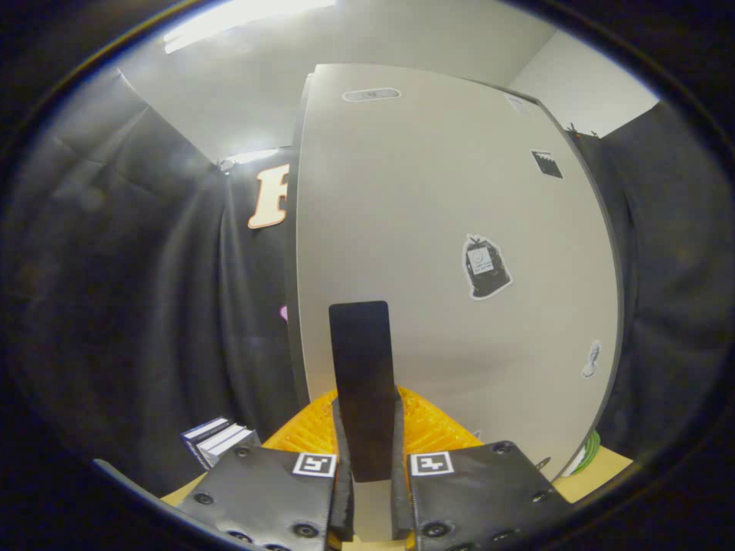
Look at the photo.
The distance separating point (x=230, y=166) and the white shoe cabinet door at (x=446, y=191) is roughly 114.6 cm.
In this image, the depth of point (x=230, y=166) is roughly 93.1 cm.
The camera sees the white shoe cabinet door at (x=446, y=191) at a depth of 17.7 cm.
